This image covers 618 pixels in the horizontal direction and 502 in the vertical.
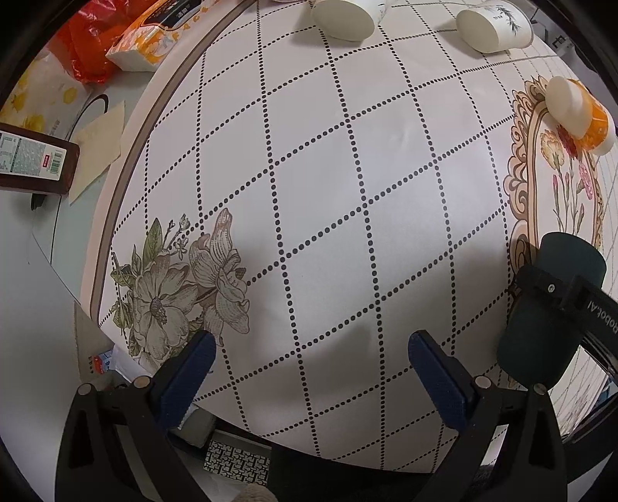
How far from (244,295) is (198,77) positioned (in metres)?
0.198

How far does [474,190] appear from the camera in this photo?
0.135 metres

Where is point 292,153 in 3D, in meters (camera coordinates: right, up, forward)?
(-0.012, 0.072, 0.146)

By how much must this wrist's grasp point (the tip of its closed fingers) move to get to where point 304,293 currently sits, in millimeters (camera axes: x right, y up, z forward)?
(-3, 15, 20)

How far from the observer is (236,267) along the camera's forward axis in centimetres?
15.4

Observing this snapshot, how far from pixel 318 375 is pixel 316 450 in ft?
0.273

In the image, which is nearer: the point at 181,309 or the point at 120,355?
the point at 181,309

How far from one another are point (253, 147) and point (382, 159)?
8.8cm

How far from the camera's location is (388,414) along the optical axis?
0.494 ft

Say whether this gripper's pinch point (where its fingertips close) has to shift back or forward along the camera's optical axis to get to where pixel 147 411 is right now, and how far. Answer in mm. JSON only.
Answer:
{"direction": "back", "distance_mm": 83}

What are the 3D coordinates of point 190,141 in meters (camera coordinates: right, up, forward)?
(-0.095, 0.094, 0.152)

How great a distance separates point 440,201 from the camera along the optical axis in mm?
139

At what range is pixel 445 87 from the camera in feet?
0.426

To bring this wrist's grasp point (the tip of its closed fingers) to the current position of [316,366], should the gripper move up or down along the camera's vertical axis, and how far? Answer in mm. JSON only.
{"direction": "down", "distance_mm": 38}

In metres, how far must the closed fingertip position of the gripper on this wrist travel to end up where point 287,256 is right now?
0.045

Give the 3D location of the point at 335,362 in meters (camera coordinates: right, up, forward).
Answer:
(0.017, -0.069, 0.151)

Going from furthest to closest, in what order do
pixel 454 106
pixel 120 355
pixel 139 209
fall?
pixel 120 355 > pixel 139 209 > pixel 454 106

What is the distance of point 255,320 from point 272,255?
0.046 metres

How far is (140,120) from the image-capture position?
154mm

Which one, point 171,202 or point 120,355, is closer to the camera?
point 171,202

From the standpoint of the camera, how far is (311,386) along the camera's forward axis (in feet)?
0.505

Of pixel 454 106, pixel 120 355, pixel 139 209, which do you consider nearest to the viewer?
pixel 454 106

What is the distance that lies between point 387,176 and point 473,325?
12.5 centimetres

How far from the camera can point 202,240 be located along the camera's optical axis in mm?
155

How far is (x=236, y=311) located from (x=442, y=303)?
0.466 feet

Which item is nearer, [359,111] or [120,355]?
[359,111]

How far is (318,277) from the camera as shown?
149 millimetres
